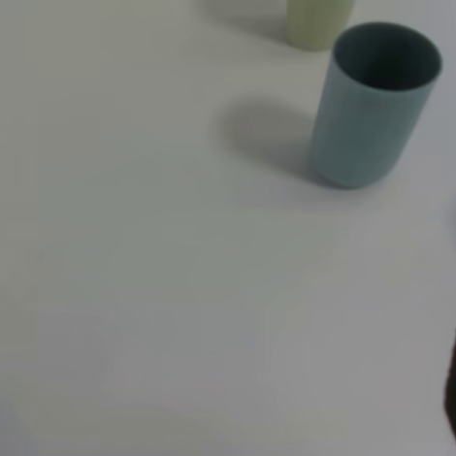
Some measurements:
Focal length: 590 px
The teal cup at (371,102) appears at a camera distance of 15.1 in.
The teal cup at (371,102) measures 2.6 in across.
